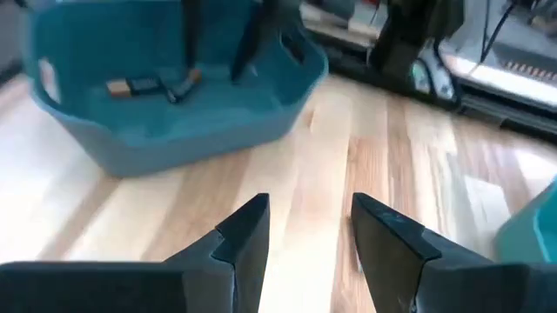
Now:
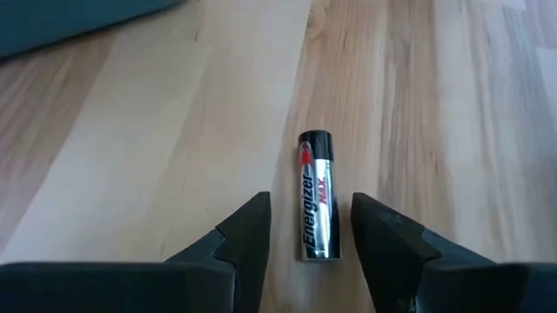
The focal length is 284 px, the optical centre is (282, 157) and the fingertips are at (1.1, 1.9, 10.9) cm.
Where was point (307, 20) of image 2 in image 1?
[347, 151]
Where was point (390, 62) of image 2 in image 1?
[391, 176]
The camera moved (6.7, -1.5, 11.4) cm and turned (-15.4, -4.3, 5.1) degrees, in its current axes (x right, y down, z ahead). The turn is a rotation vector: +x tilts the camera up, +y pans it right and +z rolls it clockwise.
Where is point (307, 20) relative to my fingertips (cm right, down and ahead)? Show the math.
Same point in image 1: (347, 151)
Lens distortion: small
Corrected for the turn = (347, 151) rotated by (15.4, 4.3, -5.1) degrees = (369, 64)
Shift in x = 369 − 307 = 62 px
Pixels from centre = 369 − 282 = 87 px
Depth = (focal length × move right − pixels from centre × move ahead) / shift = (284 × 6.7 − 87 × 11.4) / 62 = (1902.8 − 991.8) / 62 = 911 / 62 = 14.7 cm
Right of the camera = (x − centre x) × depth / focal length = (307 − 282) × 14.7 / 284 = 1.3 cm
Down from the camera = (y − centre y) × depth / focal length = (20 − 157) × 14.7 / 284 = -7.1 cm
From the fingertips = (right, down, depth) − fingertips = (1.3, -7.1, 14.7) − (1.1, 1.9, 10.9) = (0.2, -9.0, 3.8) cm
Would closing now pinch that exact spot? no
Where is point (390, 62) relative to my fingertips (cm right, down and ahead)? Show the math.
Same point in image 1: (391, 176)
Lens distortion: small
Corrected for the turn = (391, 176) rotated by (15.4, 4.3, -5.1) degrees = (417, 87)
Shift in x = 417 − 390 = 27 px
Pixels from centre = 417 − 282 = 135 px
Depth = (focal length × move right − pixels from centre × move ahead) / shift = (284 × 6.7 − 135 × 11.4) / 27 = (1902.8 − 1539) / 27 = 363.8 / 27 = 13.5 cm
Right of the camera = (x − centre x) × depth / focal length = (390 − 282) × 13.5 / 284 = 5.1 cm
Down from the camera = (y − centre y) × depth / focal length = (62 − 157) × 13.5 / 284 = -4.5 cm
From the fingertips = (right, down, depth) − fingertips = (5.1, -4.5, 13.5) − (1.1, 1.9, 10.9) = (4.0, -6.4, 2.6) cm
Would closing now pinch that exact spot? no
